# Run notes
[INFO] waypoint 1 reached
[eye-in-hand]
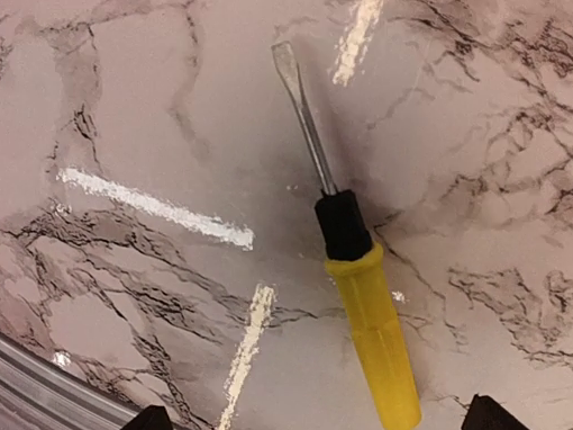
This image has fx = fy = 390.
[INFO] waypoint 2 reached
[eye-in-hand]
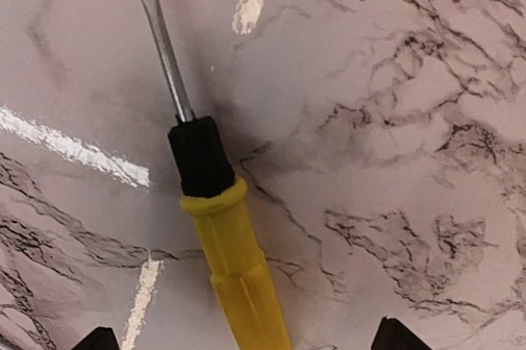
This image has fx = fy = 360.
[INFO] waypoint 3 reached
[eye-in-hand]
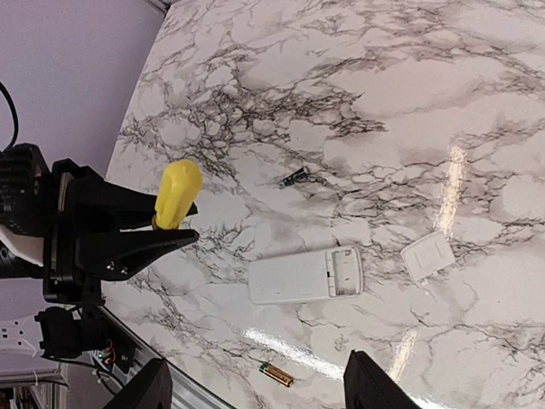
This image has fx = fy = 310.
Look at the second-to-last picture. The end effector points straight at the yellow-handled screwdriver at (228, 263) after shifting 1 centimetre to the left and 2 centimetres up.
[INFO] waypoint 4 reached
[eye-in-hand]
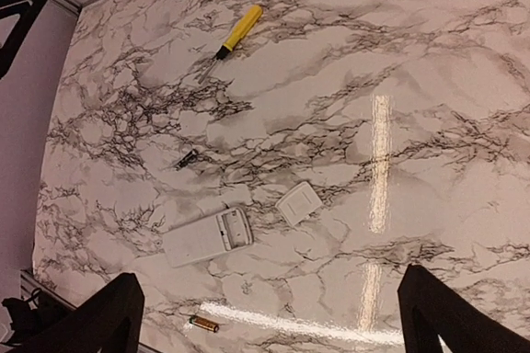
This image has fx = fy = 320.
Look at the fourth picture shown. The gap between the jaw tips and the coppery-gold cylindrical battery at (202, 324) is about 36 centimetres.
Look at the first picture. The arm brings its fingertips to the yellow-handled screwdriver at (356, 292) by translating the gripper 1 centimetre to the right, 2 centimetres up and 4 centimetres forward.
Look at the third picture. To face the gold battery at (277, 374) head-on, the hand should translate 3 centimetres to the right and 23 centimetres down.
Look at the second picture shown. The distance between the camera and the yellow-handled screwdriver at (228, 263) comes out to 10 centimetres.
